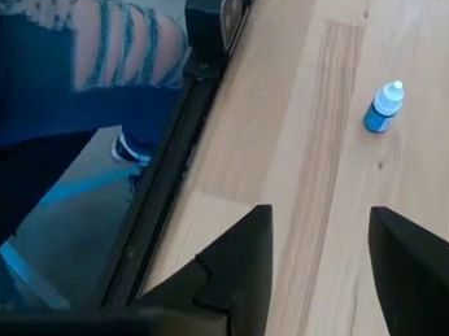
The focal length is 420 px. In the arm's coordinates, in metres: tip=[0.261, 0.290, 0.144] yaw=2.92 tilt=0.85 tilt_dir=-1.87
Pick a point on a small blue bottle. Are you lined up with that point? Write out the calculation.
Small blue bottle: at (386, 106)
Where the gripper would land if lowered straight down: (281, 309)
Gap right in the image ≈ 0.067 m
Gap up in the image ≈ 0.127 m
Image right, in the arm's axes = (cos(yaw), sin(yaw)) = (cos(2.92), sin(2.92)) = (-0.976, 0.220)
Image up, in the arm's axes = (-sin(yaw), cos(yaw)) = (-0.220, -0.976)
Move = gap right * image right + gap up * image up = 0.067 * (-0.976, 0.220) + 0.127 * (-0.220, -0.976) = (-0.093, -0.109) m
New position = tip + move = (0.261, 0.290) + (-0.093, -0.109) = (0.168, 0.181) m
Distance to move = sqrt((-0.093)^2 + (-0.109)^2) = 0.143 m
Lined up (within 0.02 m)? 0.143 >= 0.02, so no
